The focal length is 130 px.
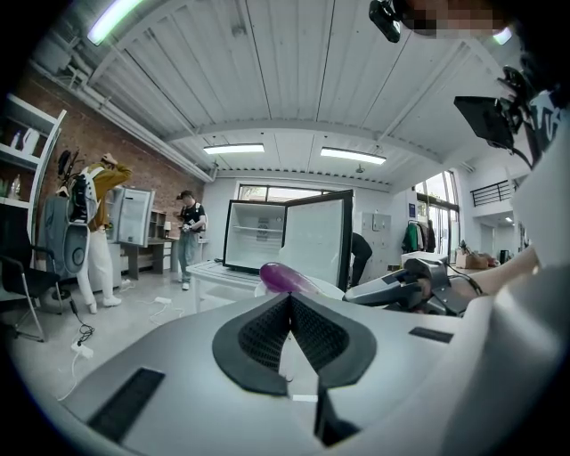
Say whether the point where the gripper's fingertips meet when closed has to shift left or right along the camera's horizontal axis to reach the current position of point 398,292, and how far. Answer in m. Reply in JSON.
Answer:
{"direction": "right", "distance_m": 0.143}

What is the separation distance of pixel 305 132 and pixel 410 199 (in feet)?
13.126

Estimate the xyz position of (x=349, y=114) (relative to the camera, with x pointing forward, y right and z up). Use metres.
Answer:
(1.553, 0.944, 1.699)

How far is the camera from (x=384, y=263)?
3083 millimetres

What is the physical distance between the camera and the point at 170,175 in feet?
8.336

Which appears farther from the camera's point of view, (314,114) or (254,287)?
(314,114)

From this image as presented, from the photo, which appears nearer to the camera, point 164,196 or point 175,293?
point 175,293

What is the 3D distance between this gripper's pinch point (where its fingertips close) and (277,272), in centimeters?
10.6

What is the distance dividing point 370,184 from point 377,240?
167.6cm

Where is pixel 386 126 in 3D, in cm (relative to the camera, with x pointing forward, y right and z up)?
(156.7, 162.4, 163.3)

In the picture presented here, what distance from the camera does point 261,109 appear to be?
5.490 ft

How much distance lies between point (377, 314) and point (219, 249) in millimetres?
4187

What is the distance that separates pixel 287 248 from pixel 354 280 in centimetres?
261.6

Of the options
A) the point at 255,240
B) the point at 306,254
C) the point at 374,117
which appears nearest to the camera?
the point at 306,254

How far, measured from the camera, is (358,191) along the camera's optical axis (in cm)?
352.7

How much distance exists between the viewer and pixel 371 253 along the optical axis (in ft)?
8.725

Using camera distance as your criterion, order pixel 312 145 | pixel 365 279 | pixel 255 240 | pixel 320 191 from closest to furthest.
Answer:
pixel 255 240, pixel 312 145, pixel 365 279, pixel 320 191

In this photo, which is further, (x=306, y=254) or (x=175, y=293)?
(x=175, y=293)

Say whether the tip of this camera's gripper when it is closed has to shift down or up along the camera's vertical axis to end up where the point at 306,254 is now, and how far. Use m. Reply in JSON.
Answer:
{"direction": "down", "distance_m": 0.080}

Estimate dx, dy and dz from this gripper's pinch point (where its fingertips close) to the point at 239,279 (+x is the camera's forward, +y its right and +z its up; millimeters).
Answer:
(629, -286, -251)

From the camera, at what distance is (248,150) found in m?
2.254

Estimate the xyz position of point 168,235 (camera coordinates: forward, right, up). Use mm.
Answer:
(2580, -2774, -189)

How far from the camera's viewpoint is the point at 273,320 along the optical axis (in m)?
0.084

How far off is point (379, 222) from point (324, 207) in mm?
3474

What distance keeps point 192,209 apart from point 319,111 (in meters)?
2.569

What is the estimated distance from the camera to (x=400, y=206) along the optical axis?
11.097 feet

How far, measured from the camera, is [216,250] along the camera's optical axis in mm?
3682
